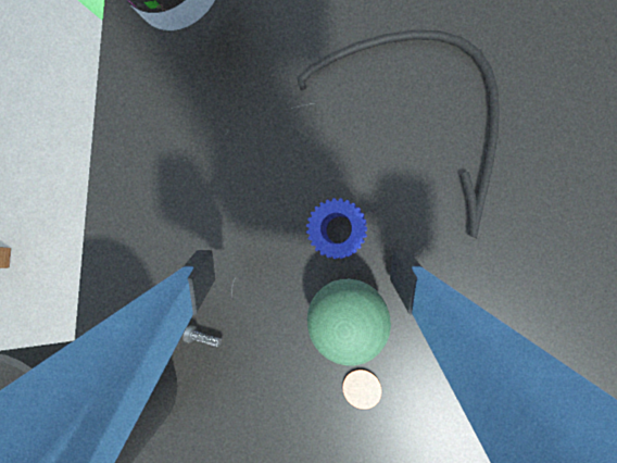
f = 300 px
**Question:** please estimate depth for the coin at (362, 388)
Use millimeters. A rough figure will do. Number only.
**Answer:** 161

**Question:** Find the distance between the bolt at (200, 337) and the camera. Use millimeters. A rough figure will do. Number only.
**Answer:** 176

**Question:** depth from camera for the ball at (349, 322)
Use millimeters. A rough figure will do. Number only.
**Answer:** 128

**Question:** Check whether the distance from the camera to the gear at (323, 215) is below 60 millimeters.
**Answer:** no

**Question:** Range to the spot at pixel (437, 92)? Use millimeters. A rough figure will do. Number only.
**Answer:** 162

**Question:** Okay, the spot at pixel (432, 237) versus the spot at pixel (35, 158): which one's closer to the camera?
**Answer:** spot at pixel (432, 237)

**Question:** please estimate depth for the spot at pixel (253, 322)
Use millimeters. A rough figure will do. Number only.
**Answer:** 177

